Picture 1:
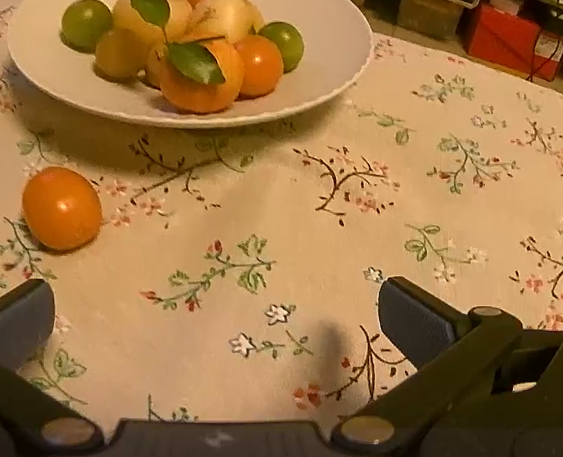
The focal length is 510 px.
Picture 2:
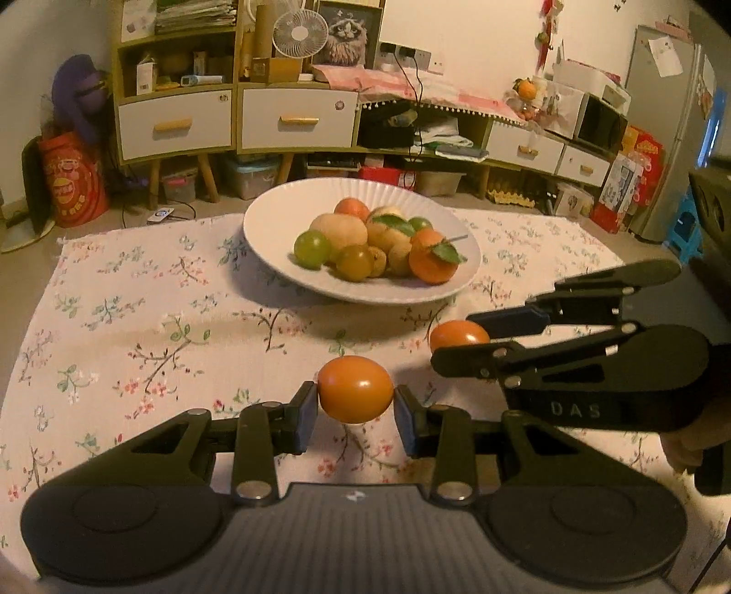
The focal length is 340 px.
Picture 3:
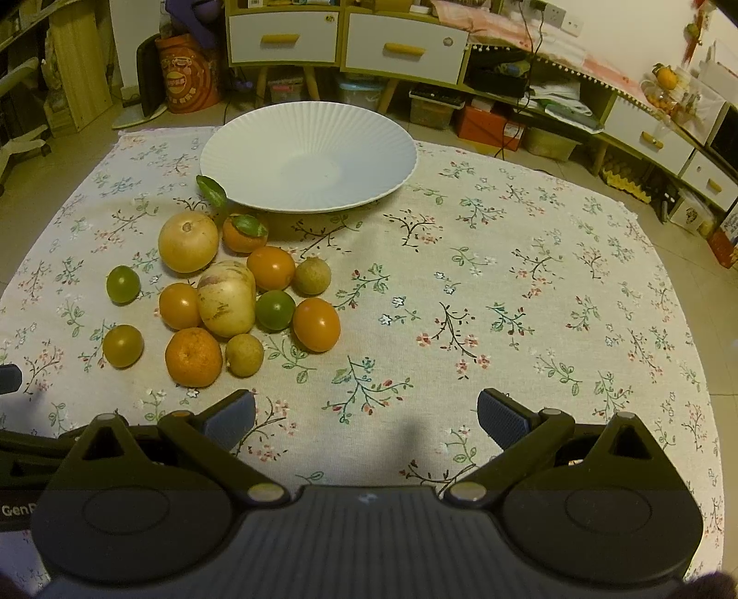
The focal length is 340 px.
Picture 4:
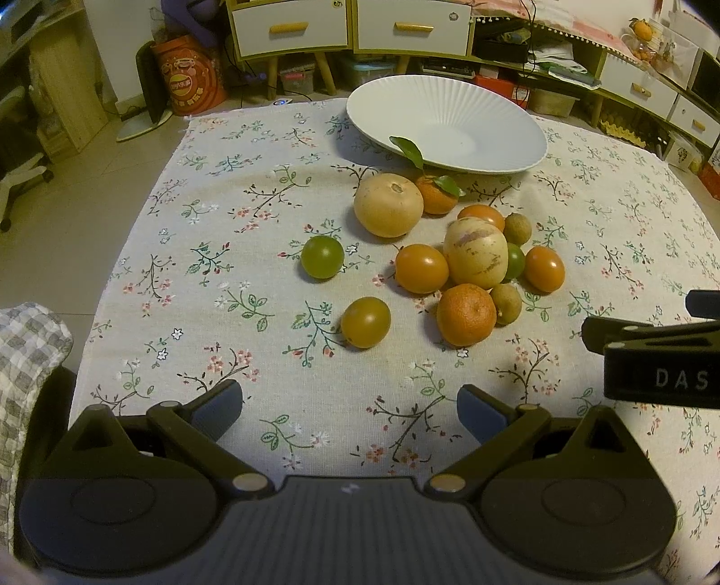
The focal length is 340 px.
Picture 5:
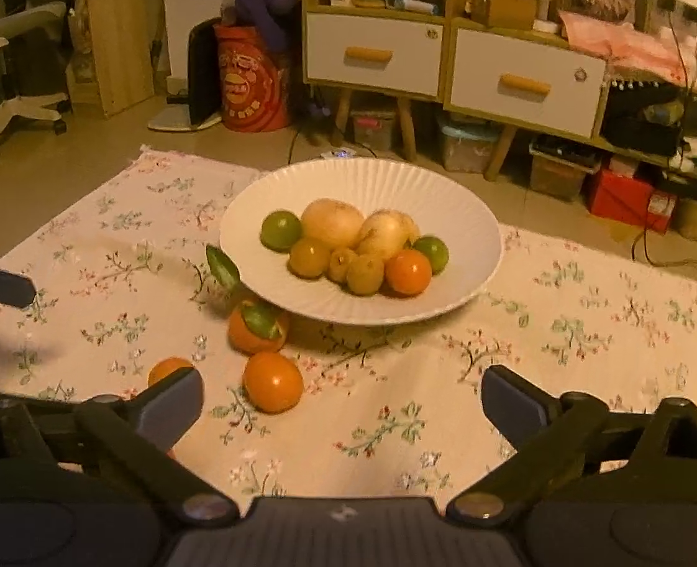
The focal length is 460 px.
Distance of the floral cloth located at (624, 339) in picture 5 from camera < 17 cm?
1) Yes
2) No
2
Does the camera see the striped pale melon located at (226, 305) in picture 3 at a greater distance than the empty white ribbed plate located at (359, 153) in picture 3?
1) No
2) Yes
1
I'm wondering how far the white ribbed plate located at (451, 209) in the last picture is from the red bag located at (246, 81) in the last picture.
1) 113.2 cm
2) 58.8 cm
1
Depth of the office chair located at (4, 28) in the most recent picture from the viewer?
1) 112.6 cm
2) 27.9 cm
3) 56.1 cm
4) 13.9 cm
1
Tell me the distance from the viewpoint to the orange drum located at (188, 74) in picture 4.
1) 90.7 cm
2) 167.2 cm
1
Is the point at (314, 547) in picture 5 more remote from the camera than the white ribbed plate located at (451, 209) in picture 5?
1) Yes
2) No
2
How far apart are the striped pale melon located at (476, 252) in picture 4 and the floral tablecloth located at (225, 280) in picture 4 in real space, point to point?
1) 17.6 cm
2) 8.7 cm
1
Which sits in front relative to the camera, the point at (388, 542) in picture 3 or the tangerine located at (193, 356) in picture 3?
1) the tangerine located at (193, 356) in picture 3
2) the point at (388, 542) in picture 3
2
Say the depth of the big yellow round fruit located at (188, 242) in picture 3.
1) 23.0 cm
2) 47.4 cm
1
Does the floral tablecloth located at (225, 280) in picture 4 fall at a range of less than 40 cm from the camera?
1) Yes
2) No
1
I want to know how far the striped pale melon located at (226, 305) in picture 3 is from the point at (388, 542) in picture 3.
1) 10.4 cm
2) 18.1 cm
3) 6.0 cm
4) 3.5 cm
2
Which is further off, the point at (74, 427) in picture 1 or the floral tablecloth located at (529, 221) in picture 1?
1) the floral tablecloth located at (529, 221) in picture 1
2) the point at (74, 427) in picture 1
1
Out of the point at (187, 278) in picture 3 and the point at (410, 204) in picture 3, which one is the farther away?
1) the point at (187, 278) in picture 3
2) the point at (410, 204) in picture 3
2
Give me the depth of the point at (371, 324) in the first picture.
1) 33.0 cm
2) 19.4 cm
2
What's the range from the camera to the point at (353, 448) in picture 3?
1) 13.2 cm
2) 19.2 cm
2
